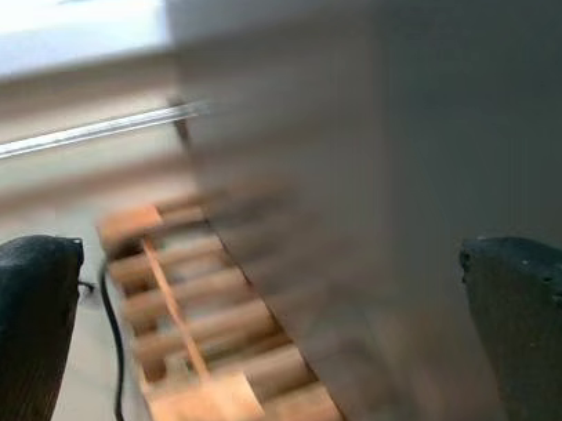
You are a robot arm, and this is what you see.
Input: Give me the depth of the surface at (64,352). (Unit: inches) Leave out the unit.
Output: 3.6
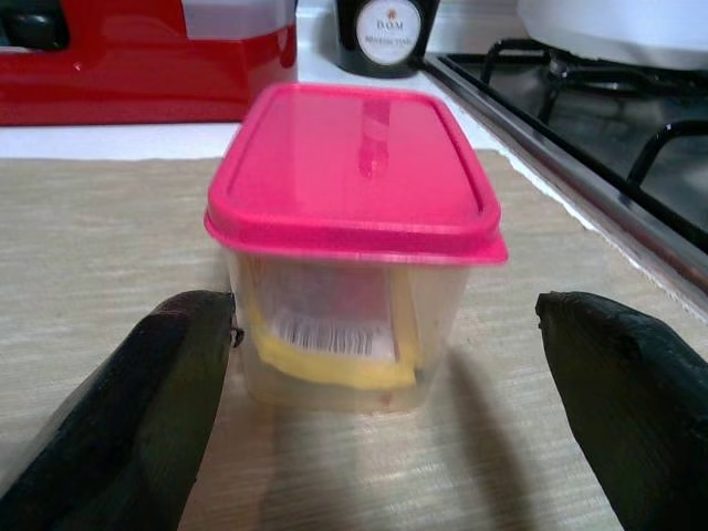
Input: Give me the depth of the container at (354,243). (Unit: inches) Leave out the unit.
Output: 3.4
